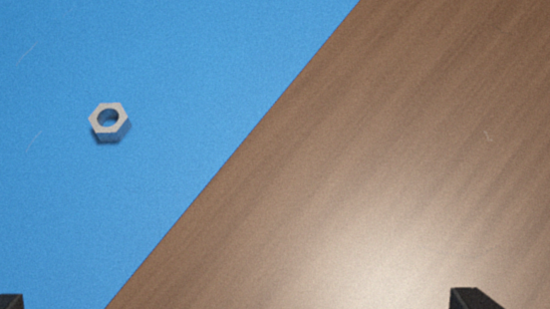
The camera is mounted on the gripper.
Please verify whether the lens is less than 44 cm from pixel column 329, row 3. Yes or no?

yes

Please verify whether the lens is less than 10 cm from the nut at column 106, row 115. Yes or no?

no

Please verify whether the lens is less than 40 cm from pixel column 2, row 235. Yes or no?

yes

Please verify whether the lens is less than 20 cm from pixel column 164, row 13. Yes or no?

no

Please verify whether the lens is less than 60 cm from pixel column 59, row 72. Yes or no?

yes

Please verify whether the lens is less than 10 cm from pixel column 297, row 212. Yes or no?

no

